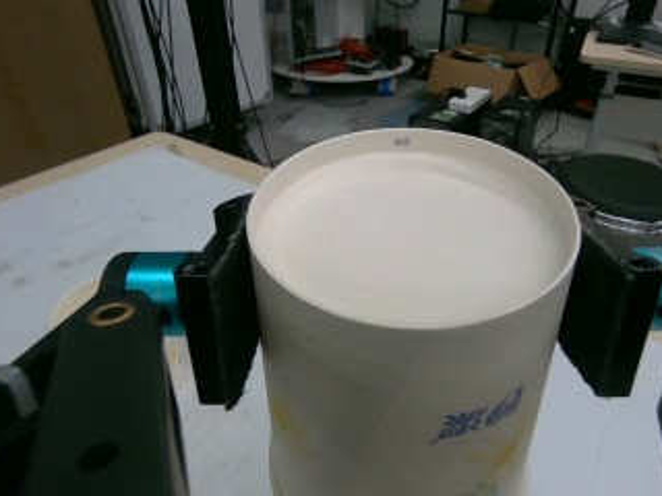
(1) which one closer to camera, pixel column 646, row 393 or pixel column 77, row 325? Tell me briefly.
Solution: Pretty sure it's pixel column 77, row 325.
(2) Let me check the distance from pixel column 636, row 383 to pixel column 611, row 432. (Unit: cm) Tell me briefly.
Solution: Best guess: 5.4 cm.
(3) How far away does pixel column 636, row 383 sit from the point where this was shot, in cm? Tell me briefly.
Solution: Depth: 31.6 cm.
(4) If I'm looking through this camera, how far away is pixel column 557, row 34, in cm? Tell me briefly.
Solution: Depth: 265.2 cm.
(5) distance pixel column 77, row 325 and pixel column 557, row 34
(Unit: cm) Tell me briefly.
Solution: About 323.9 cm apart.
